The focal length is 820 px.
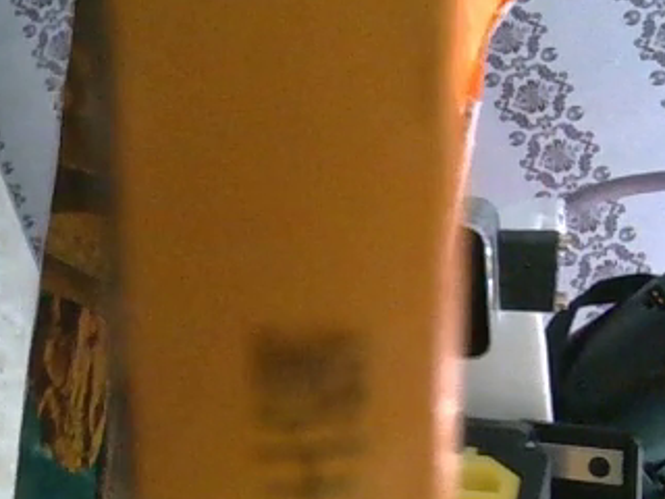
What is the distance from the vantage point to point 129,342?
0.134 feet

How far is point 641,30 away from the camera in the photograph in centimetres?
74.7

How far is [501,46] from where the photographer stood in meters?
0.764

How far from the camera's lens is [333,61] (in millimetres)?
39

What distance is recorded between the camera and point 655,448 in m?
0.292

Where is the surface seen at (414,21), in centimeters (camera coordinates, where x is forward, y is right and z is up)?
(3.9, 0.4, 1.1)

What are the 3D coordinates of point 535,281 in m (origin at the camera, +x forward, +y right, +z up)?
(0.225, 0.055, -0.009)

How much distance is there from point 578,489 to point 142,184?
0.227 m

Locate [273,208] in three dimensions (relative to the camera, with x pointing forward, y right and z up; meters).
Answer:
(0.040, -0.003, 0.002)

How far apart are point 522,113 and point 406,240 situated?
0.752 metres

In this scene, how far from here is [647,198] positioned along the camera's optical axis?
0.754 m

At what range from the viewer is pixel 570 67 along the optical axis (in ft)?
2.482

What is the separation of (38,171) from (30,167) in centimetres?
1.0

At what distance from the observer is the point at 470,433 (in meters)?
0.218

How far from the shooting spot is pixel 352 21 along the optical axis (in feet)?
0.128
